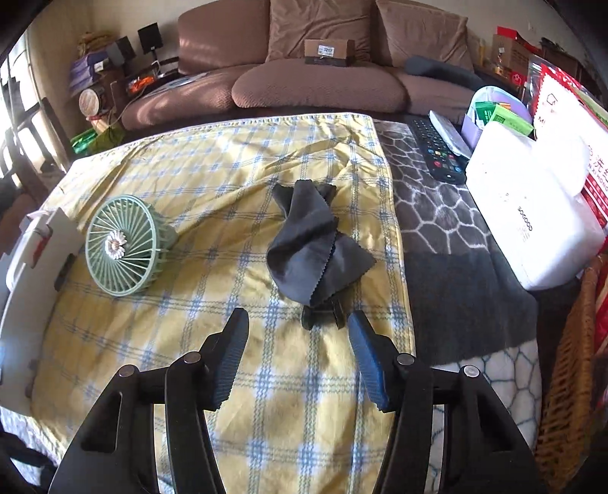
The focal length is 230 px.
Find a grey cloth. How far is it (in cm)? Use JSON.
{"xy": [311, 243], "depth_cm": 16.9}
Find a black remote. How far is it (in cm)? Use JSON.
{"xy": [437, 152], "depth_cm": 24.1}
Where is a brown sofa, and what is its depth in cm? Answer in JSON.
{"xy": [323, 76], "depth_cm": 63.8}
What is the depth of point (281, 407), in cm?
11.4
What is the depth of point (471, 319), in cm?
13.5
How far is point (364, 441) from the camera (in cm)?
9.6
